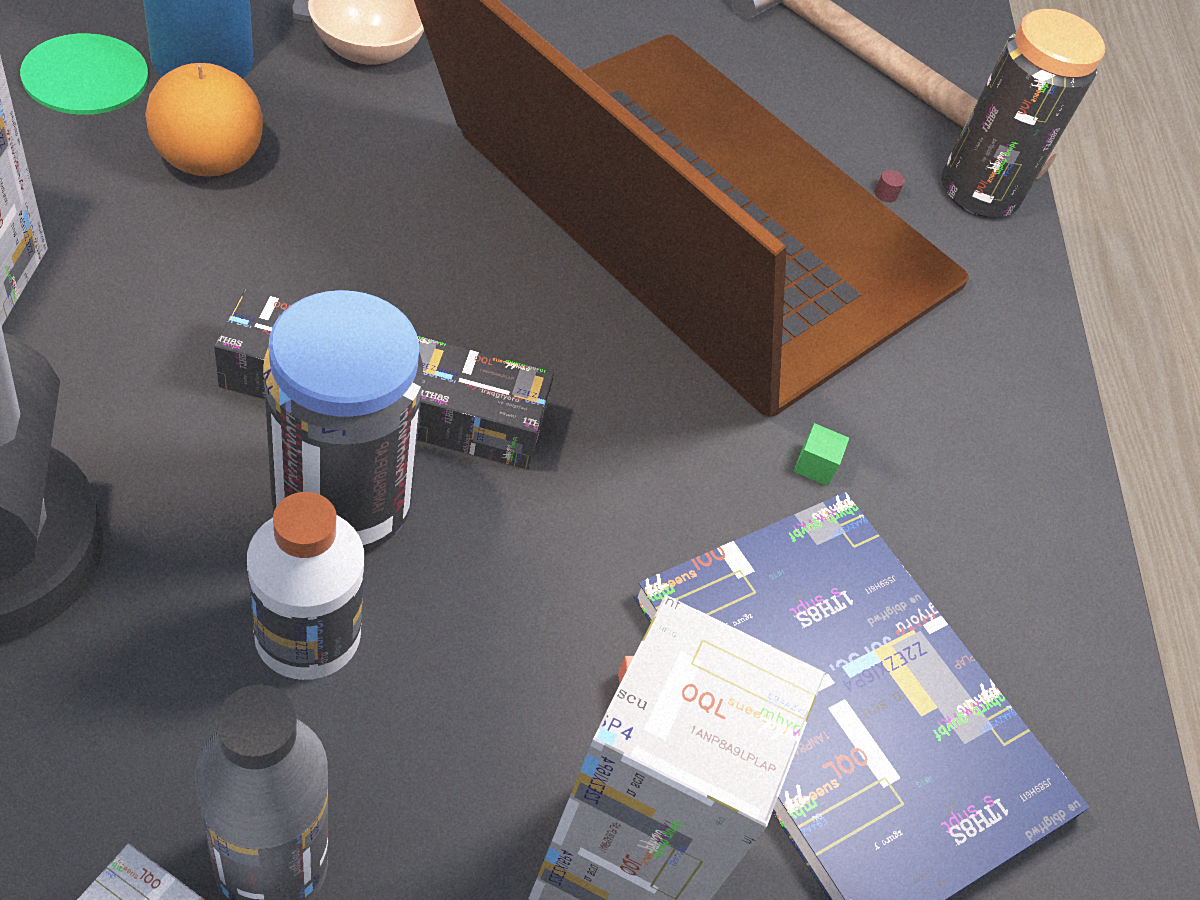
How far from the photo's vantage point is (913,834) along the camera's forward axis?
682 mm

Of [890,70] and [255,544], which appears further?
[890,70]

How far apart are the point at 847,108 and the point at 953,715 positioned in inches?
22.07

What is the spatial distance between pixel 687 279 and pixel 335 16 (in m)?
0.419

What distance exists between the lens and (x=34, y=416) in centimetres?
63.1

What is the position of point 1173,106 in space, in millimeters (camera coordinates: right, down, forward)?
(1144, -685, 2547)

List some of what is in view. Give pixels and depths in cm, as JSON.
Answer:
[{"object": "cap", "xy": [889, 186], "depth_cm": 100.1}, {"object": "cube", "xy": [821, 454], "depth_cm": 81.7}]

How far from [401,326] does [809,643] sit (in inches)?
11.66

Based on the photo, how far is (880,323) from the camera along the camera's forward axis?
2.999 ft

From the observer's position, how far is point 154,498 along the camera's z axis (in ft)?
2.439

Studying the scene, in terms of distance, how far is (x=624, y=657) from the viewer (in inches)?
28.03

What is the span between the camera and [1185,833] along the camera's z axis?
72.9cm

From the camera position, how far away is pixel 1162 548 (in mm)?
1866

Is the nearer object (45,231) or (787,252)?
(45,231)

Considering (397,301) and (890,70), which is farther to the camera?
(890,70)

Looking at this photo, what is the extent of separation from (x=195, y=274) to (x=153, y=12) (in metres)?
0.212

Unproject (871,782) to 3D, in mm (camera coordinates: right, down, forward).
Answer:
(148, 181, 696)

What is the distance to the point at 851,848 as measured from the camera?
2.203ft
